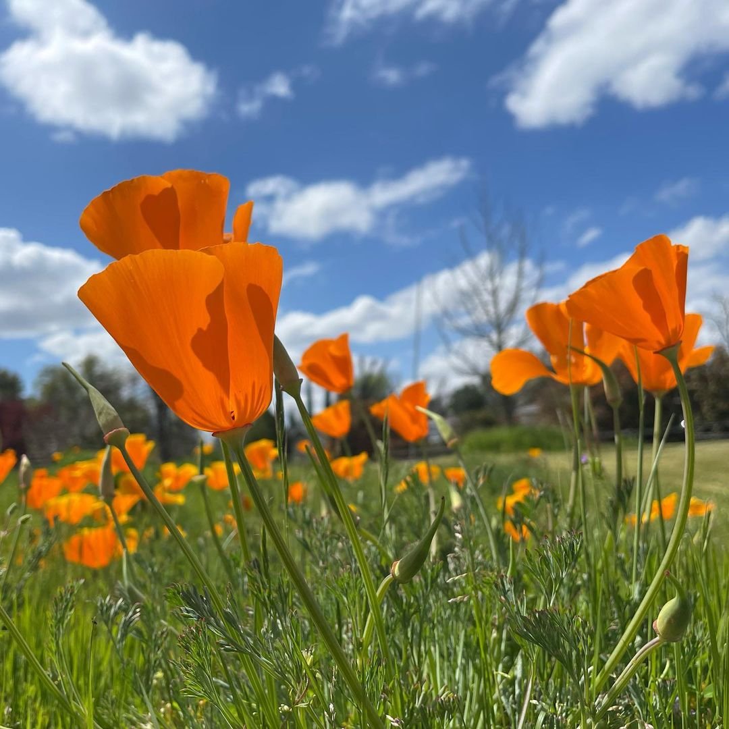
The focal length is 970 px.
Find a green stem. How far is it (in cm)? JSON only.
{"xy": [673, 532], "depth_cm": 24.5}
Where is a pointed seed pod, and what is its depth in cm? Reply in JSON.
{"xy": [417, 552], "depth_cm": 25.0}
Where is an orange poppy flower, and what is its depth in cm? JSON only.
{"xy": [195, 327], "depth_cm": 23.9}
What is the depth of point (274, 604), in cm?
26.4
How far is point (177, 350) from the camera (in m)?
0.240
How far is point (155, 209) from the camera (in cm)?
29.4
